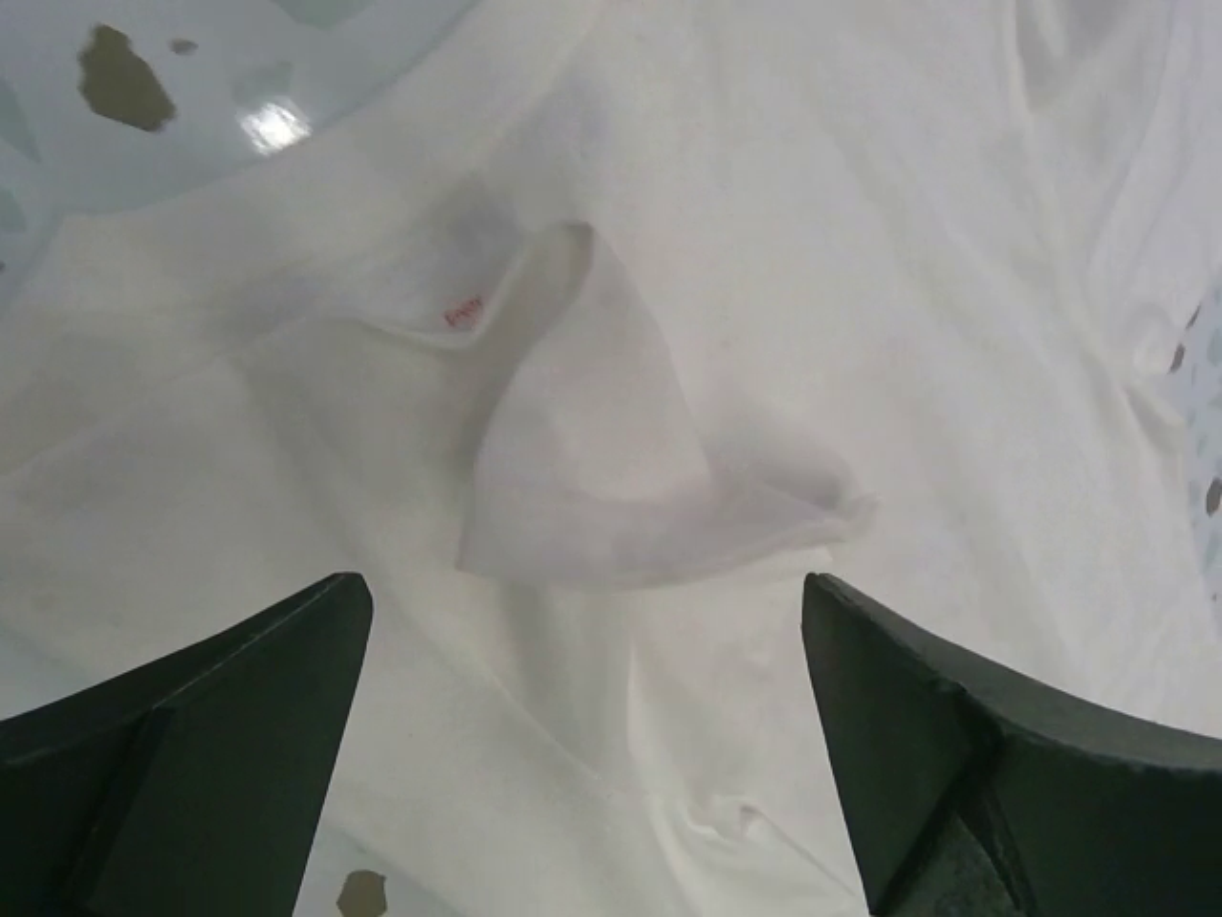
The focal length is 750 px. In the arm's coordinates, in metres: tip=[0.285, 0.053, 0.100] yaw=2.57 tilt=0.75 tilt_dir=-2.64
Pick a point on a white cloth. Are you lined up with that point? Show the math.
White cloth: pixel (829, 191)
Going straight down, the gripper lands at: (471, 489)
Gap right in the image ~ 0.132 m
Gap up in the image ~ 0.096 m
Image right, in the arm's axes = (cos(yaw), sin(yaw)) = (cos(2.57), sin(2.57)) = (-0.841, 0.541)
Image up, in the arm's axes = (-sin(yaw), cos(yaw)) = (-0.541, -0.841)
Move = gap right * image right + gap up * image up = 0.132 * (-0.841, 0.541) + 0.096 * (-0.541, -0.841) = (-0.163, -0.009) m
Goal = tip + move = (0.285, 0.053) + (-0.163, -0.009) = (0.122, 0.044) m
Distance to move = sqrt((-0.163)**2 + (-0.009)**2) = 0.163 m
Lined up (within 0.02 m)? 0.163 >= 0.02, so no
